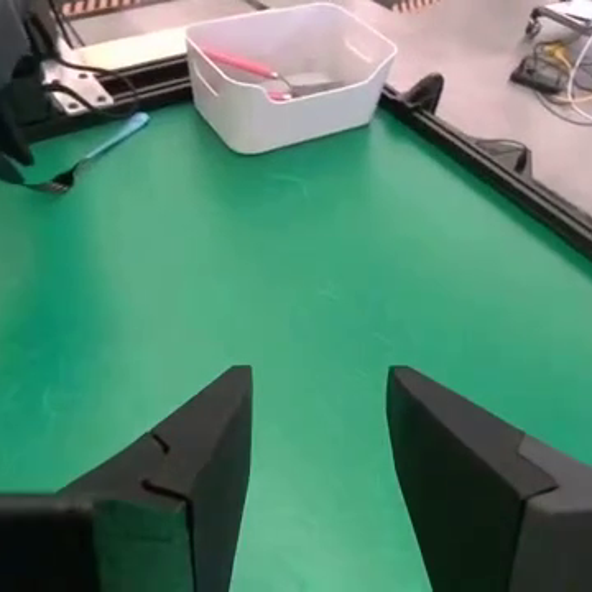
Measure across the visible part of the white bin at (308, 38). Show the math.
Actual size: about 21.3 cm
Opposite edges: (192, 94), (393, 57)
Size in pixels = sqrt((393 - 192)^2 + (94 - 57)^2) = 204 px
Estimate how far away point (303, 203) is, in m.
0.509
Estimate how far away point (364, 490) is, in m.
0.327
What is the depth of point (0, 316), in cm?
39.8
